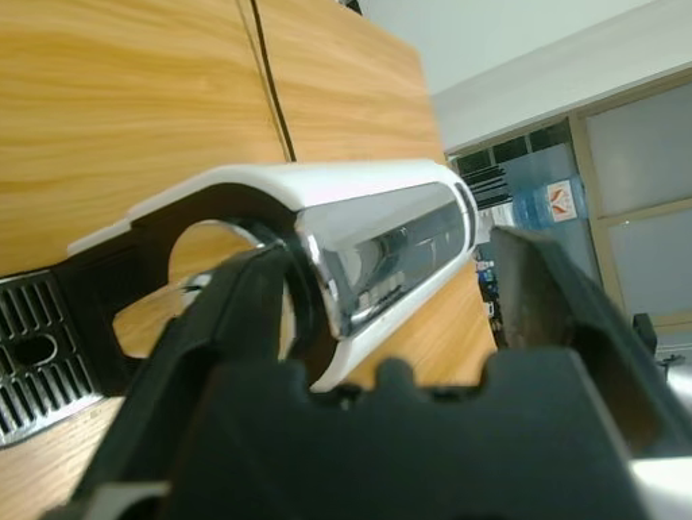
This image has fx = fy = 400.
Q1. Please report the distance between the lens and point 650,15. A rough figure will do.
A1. Roughly 2.0 meters.

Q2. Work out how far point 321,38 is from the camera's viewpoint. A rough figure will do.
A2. I'd say 0.6 meters.

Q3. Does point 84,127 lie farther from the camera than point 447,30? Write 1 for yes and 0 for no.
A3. 0

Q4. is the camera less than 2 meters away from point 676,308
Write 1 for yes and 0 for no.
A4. 0

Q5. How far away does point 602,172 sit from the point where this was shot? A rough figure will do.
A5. Close to 2.5 meters.

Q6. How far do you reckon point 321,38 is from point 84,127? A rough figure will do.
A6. Estimated: 0.4 meters.

